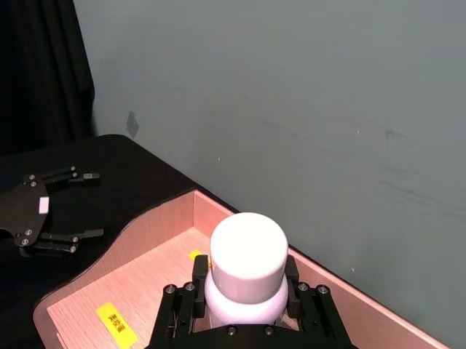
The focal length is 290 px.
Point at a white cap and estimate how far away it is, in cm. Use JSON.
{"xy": [248, 243], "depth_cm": 12.3}
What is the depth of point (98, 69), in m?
0.811
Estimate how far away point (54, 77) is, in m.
0.802
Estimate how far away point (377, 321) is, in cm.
21.9
